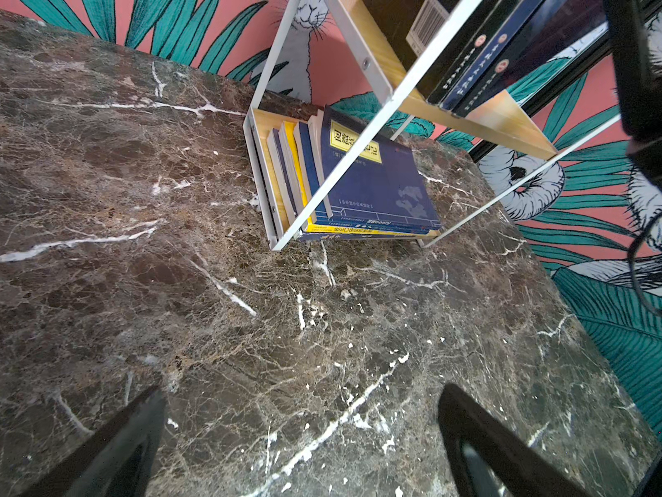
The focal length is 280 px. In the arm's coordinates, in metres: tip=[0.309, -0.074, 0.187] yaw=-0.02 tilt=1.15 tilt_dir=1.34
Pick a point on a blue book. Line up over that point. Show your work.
Blue book: pixel (380, 195)
Where the gripper would land: (203, 438)
Error right in the picture: about 0.156 m
Error up in the picture: about 0.233 m
Picture right, in the arm's axes = (cos(yaw), sin(yaw)) = (cos(-0.02), sin(-0.02)) = (1.000, -0.020)
Picture up, in the arm's axes = (-sin(yaw), cos(yaw)) = (0.020, 1.000)
Move = error right * picture right + error up * picture up = 0.156 * (1.000, -0.020) + 0.233 * (0.020, 1.000) = (0.161, 0.230) m
Goal = tip + move = (0.309, -0.074) + (0.161, 0.230) = (0.470, 0.156) m
Distance to move = sqrt(0.161^2 + 0.230^2) = 0.281 m
Lined up before the move (within 0.02 m)? 0.281 >= 0.02, so no
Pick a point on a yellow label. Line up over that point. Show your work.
Yellow label: pixel (344, 137)
Where the gripper would land: (203, 438)
Error right in the picture: about 0.099 m
Error up in the picture: about 0.287 m
Picture right, in the arm's axes = (cos(yaw), sin(yaw)) = (cos(-0.02), sin(-0.02)) = (1.000, -0.020)
Picture up, in the arm's axes = (-sin(yaw), cos(yaw)) = (0.020, 1.000)
Move = error right * picture right + error up * picture up = 0.099 * (1.000, -0.020) + 0.287 * (0.020, 1.000) = (0.105, 0.285) m
Goal = tip + move = (0.309, -0.074) + (0.105, 0.285) = (0.414, 0.211) m
Distance to move = sqrt(0.105^2 + 0.285^2) = 0.304 m
Lined up before the move (within 0.02 m)? 0.304 >= 0.02, so no
